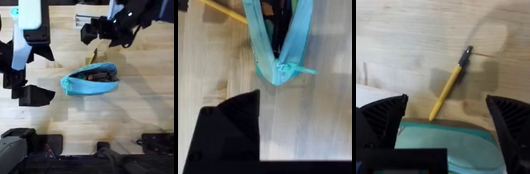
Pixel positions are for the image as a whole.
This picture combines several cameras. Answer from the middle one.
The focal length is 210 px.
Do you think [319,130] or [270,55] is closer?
[270,55]

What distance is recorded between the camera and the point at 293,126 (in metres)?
0.400

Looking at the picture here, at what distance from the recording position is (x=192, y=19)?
397 mm

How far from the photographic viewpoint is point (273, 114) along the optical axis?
1.316 ft

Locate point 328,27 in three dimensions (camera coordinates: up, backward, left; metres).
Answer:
(0.103, -0.375, -0.109)

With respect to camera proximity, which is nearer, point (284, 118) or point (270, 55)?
point (270, 55)

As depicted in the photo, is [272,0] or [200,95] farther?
[200,95]

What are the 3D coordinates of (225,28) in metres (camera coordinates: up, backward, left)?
(0.107, -0.392, 0.071)

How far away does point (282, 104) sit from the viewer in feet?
1.305

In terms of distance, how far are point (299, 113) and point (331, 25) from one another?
16.5 centimetres

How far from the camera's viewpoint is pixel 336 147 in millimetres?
396

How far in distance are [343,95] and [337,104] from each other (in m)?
0.019

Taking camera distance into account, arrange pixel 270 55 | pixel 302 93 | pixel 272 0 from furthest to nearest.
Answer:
pixel 302 93 → pixel 272 0 → pixel 270 55

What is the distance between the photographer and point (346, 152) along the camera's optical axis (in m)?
0.396

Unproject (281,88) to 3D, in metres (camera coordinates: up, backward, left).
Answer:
(-0.002, -0.394, -0.030)

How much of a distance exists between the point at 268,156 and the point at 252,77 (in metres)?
0.154

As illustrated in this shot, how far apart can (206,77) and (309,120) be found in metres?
0.208

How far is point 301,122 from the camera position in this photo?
39.8cm

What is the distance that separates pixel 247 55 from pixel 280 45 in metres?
0.076

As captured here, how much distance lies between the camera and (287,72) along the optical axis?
343 millimetres

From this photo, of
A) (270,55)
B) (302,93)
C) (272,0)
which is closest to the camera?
(270,55)

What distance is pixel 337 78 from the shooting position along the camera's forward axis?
15.06 inches

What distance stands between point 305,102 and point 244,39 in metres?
0.160
